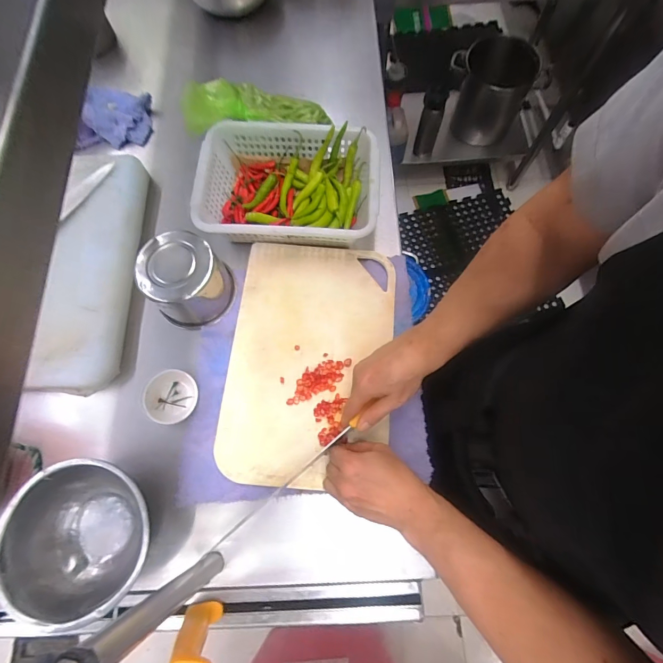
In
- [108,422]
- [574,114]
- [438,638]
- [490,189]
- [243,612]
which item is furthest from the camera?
[490,189]

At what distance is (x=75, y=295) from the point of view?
1.752 ft

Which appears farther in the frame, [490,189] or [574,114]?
[490,189]

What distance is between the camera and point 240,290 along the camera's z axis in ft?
1.90

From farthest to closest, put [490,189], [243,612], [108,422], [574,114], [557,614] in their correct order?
[490,189]
[574,114]
[108,422]
[243,612]
[557,614]

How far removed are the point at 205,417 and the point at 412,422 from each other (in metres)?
0.29

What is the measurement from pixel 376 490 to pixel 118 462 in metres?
0.35

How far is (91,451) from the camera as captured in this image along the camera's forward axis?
1.641 feet

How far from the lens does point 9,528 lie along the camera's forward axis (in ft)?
1.35

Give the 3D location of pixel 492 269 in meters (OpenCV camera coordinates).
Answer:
(0.160, -0.062, 0.371)

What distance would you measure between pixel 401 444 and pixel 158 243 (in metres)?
0.42

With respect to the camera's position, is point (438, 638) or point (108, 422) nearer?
point (108, 422)

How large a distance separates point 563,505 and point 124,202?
672 millimetres

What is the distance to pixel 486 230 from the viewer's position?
1544mm

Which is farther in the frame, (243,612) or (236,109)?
(236,109)

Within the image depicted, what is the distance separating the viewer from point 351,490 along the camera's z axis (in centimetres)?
40.7

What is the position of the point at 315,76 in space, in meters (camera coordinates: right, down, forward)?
(-0.034, -0.532, 0.777)

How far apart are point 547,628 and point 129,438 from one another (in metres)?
0.50

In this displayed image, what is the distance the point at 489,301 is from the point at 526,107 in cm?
180.2

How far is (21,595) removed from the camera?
0.40m

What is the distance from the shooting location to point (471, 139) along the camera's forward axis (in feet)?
4.62

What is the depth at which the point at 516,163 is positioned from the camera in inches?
57.49

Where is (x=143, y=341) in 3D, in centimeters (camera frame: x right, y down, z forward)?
(-27.1, 1.4, 53.9)
